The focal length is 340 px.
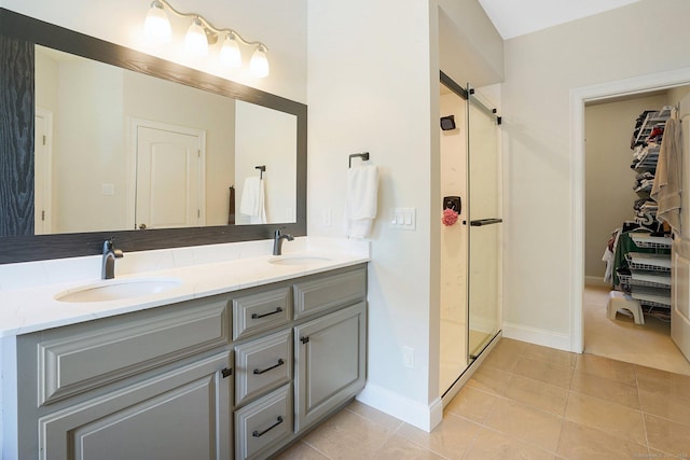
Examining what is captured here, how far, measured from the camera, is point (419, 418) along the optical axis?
5.80 ft

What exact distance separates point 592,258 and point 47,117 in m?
6.10

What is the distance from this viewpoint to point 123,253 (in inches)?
57.2

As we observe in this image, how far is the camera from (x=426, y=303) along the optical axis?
1.75 m

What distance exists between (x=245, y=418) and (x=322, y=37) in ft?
7.15

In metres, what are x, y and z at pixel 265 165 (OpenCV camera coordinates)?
(-0.49, -0.40, 2.07)

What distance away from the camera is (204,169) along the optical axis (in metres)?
1.81

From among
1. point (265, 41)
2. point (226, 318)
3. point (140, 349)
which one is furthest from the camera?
point (265, 41)

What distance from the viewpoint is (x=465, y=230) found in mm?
2527

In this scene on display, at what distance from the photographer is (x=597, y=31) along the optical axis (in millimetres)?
2521

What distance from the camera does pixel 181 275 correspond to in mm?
1486

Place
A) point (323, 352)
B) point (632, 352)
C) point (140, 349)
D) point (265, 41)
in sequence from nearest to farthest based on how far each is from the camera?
1. point (140, 349)
2. point (323, 352)
3. point (265, 41)
4. point (632, 352)

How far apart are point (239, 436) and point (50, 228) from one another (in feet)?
3.59

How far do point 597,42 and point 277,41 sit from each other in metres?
2.37

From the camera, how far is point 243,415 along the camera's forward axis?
4.35 ft

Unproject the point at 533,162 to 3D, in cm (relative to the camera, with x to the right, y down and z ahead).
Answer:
(157, -57, 281)

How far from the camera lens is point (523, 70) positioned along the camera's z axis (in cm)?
284

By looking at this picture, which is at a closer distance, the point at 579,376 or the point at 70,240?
the point at 70,240

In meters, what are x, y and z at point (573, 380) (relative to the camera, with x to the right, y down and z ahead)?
(1.51, 1.00, 2.22)

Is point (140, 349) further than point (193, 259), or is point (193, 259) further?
point (193, 259)

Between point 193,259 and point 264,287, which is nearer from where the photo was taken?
point 264,287

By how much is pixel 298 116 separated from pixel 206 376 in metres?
1.62

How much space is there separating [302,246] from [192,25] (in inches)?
52.7
